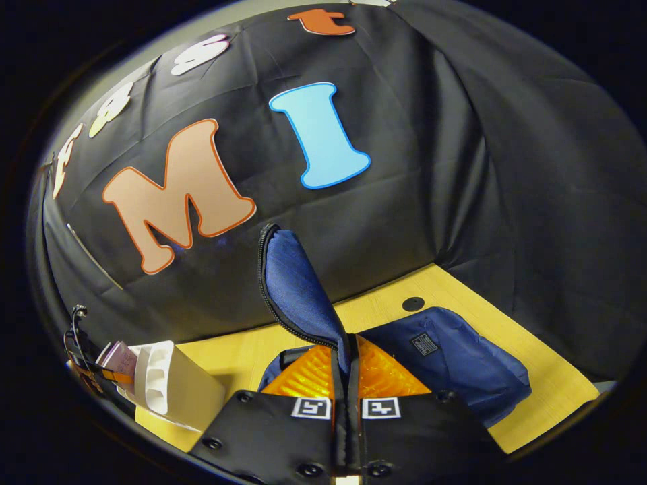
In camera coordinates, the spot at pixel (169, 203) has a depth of 413 millimeters.
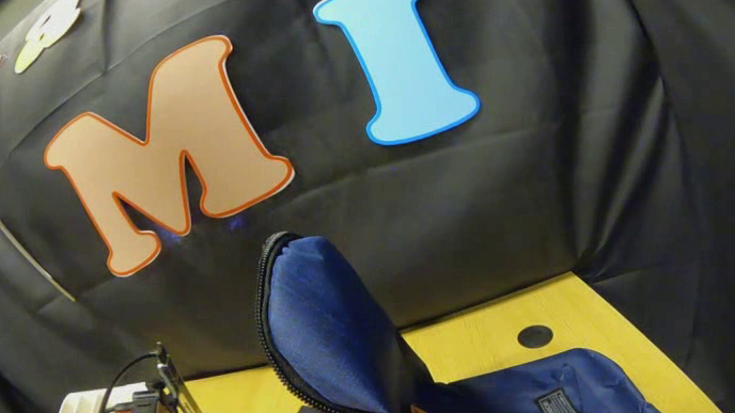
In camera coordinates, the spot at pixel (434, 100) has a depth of 463 millimeters.
